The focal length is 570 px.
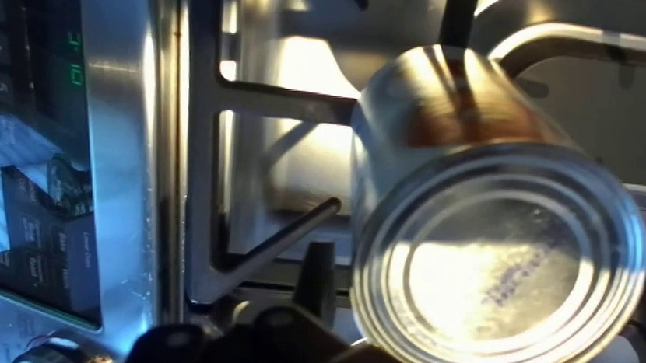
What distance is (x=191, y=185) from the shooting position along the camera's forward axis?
10.37 inches

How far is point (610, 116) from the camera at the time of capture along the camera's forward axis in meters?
0.278

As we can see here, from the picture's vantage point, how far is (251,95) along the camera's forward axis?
23.9 cm

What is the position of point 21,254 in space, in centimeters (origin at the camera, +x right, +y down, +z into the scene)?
(-16.2, 4.0, 32.5)

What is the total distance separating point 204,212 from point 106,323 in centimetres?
10.2

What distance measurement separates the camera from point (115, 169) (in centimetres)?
27.3

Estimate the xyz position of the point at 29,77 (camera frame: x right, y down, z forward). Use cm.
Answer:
(-13.4, -4.8, 27.9)

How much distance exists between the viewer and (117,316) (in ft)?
1.022

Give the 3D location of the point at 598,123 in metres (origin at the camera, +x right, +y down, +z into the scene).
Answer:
(0.140, -0.029, 0.280)

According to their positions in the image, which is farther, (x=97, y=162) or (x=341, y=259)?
(x=341, y=259)

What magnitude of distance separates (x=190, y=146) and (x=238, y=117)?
0.082 feet

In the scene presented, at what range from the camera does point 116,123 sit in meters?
0.264

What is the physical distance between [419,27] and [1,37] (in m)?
0.196

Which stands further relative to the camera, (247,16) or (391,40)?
(391,40)

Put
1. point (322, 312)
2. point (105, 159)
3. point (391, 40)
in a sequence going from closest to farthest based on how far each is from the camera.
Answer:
point (322, 312) → point (105, 159) → point (391, 40)

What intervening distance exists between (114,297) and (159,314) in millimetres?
26

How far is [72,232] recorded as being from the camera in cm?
30.4

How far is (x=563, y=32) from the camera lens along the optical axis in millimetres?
282

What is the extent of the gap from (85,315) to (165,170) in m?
0.112

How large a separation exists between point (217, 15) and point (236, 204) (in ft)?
0.332

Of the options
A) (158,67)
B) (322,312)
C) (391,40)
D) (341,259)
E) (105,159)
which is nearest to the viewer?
(322,312)

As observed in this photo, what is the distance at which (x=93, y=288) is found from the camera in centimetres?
31.4

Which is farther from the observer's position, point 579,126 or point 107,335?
point 107,335
